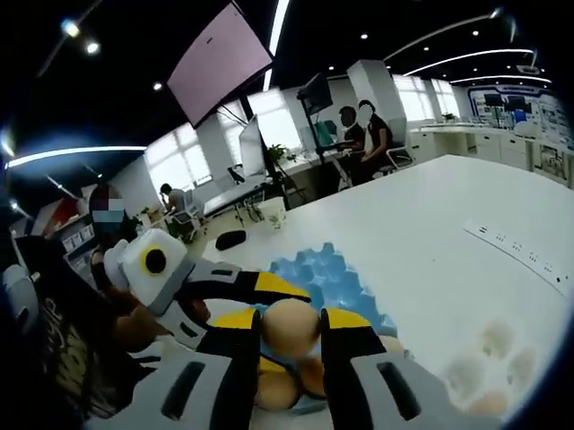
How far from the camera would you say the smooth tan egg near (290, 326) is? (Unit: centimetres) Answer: 9.6
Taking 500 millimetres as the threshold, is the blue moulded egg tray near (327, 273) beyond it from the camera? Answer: No
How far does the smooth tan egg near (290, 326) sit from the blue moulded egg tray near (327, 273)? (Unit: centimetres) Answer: 16.5
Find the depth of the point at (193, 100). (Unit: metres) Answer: 0.694
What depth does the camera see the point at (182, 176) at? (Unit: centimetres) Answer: 413.0
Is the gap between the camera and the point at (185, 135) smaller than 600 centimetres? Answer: Yes
